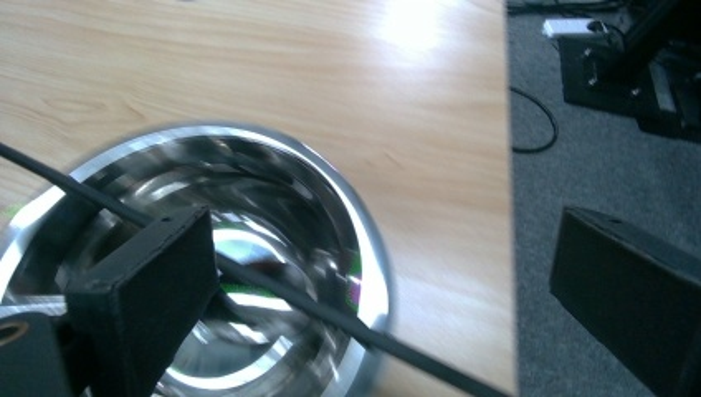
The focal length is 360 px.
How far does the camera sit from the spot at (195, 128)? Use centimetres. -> 15.5 cm
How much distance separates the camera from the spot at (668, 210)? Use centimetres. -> 98.6 cm
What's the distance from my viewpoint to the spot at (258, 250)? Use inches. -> 6.8 in
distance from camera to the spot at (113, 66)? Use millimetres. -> 230 mm
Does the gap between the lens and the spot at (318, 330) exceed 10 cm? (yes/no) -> Yes
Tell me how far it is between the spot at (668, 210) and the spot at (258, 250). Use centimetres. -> 123.2 cm
